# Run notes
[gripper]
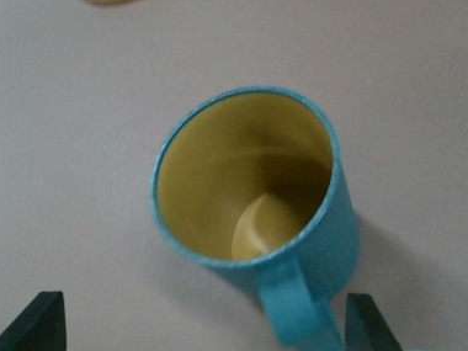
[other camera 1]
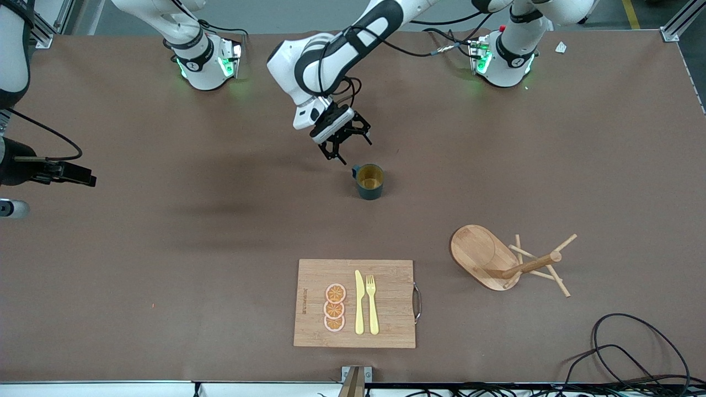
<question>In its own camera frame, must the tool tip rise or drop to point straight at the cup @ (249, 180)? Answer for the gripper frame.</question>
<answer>up</answer>
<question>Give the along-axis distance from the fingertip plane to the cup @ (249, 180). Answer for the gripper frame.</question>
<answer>approximately 107 mm</answer>
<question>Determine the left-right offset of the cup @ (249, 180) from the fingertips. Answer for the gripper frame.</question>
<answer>right by 18 mm</answer>
